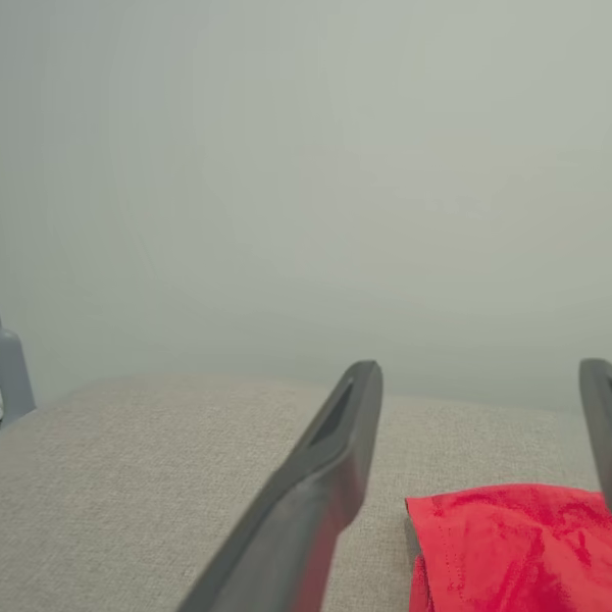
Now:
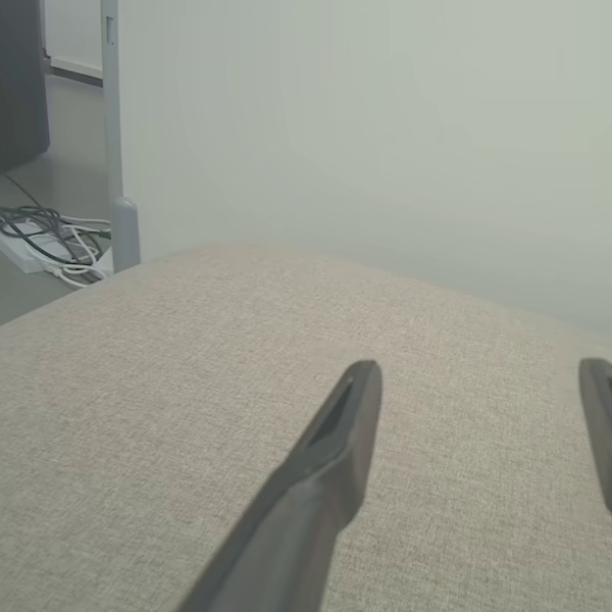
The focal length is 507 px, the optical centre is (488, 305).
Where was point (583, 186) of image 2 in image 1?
[493, 251]
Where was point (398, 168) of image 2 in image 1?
[296, 261]
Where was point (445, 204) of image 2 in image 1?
[353, 290]
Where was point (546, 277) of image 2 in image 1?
[472, 347]
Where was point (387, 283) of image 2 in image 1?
[283, 408]
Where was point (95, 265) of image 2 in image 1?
out of view
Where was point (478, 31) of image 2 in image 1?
[356, 114]
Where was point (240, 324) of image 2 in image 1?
[97, 513]
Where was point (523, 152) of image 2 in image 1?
[425, 227]
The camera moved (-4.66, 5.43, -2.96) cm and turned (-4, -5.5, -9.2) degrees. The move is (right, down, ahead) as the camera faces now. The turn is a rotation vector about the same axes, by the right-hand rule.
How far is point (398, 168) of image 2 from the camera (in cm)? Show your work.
In image 1: (296, 261)
Lens distortion: small
With the camera's turn undone = (296, 261) rotated by (4, 5.5, 9.2) degrees = (360, 201)
Shift in x = 360 - 398 = -38 px
Pixels from centre = 360 - 488 = -128 px
Depth = (focal length * move right - pixels from centre * move ahead) / shift = (507 * (-4.66) - (-128) * (-2.96)) / (-38) = (-2362.62 - 378.88) / (-38) = -2741.5 / (-38) = 72.1 cm
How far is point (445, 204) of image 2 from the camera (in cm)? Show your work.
In image 1: (353, 290)
Lens distortion: small
With the camera's turn undone = (353, 290) rotated by (4, 5.5, 9.2) degrees = (410, 238)
Shift in x = 410 - 445 = -35 px
Pixels from centre = 410 - 488 = -78 px
Depth = (focal length * move right - pixels from centre * move ahead) / shift = (507 * (-4.66) - (-78) * (-2.96)) / (-35) = (-2362.62 - 230.88) / (-35) = -2593.5 / (-35) = 74.1 cm
